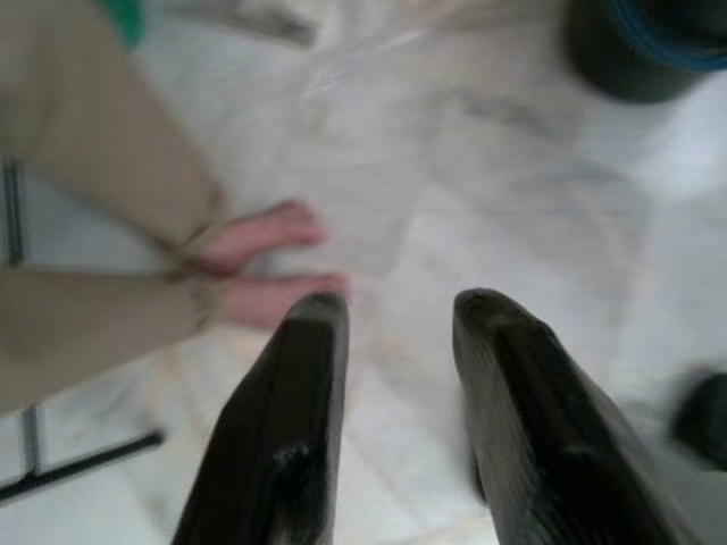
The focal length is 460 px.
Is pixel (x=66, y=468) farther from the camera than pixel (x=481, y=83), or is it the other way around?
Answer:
That would be pixel (x=481, y=83).
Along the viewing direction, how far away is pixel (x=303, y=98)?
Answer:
It's roughly 77 cm from the lens.
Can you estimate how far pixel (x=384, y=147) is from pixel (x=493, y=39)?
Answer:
It's about 28 cm.
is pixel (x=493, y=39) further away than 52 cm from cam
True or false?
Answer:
true
